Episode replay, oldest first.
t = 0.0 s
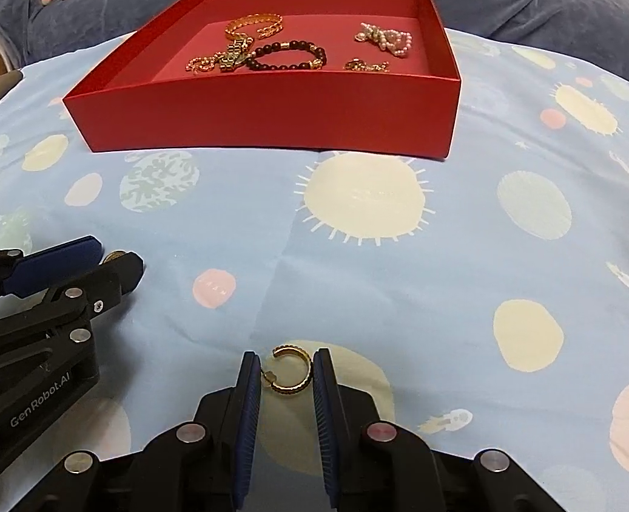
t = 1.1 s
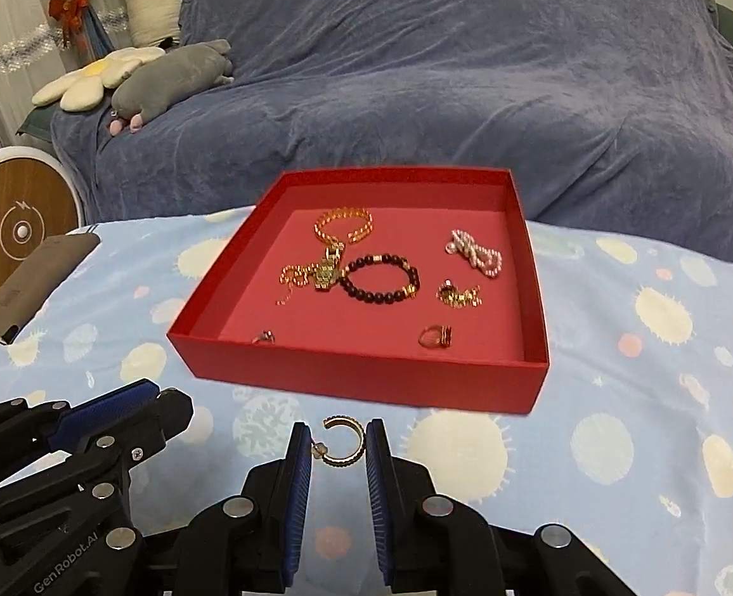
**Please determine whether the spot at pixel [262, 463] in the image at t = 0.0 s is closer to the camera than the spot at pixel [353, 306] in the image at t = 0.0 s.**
Yes

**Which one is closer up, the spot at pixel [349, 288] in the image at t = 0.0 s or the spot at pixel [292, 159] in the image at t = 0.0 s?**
The spot at pixel [349, 288] in the image at t = 0.0 s

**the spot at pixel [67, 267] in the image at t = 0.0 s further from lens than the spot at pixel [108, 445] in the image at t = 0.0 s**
Yes

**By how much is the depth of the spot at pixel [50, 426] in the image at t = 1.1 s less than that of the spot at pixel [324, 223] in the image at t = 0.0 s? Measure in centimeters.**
6.4 cm

